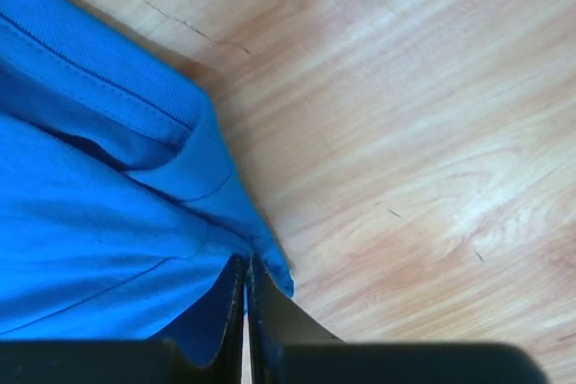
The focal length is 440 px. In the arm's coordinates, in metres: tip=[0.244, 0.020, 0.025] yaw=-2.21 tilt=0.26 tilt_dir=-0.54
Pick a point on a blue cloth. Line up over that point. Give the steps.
Blue cloth: at (73, 205)
Where the gripper would land: (247, 252)
Offset right in the picture ≈ -0.058 m
Offset up in the picture ≈ 0.022 m
Picture right, in the arm's axes = (cos(yaw), sin(yaw)) = (cos(-2.21), sin(-2.21)) = (-0.597, -0.803)
Picture up, in the arm's axes = (-sin(yaw), cos(yaw)) = (0.803, -0.597)
Move = offset right × picture right + offset up × picture up = -0.058 × (-0.597, -0.803) + 0.022 × (0.803, -0.597) = (0.052, 0.033) m
Target = tip + move = (0.244, 0.020) + (0.052, 0.033) = (0.296, 0.053) m
Distance to move = √(0.052² + 0.033²) = 0.062 m
Lined up already (within 0.02 m)? 0.062 ≥ 0.02, so no
